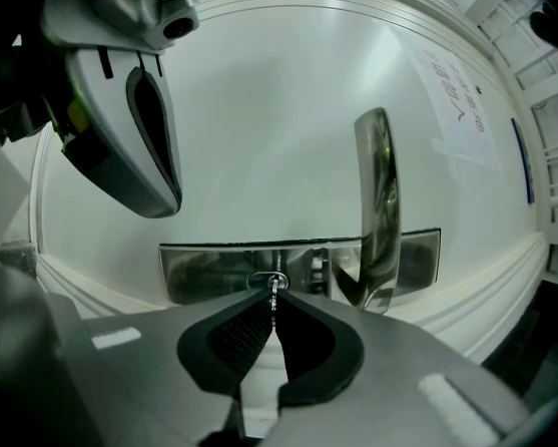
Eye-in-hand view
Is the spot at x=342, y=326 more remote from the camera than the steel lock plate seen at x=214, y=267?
no
